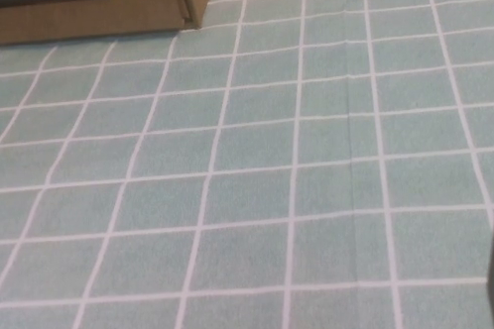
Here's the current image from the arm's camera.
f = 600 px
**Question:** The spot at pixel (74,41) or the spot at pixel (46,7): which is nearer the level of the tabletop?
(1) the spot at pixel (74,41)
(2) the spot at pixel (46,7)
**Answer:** (1)

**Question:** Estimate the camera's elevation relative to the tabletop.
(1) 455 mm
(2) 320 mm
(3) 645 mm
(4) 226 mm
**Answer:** (4)

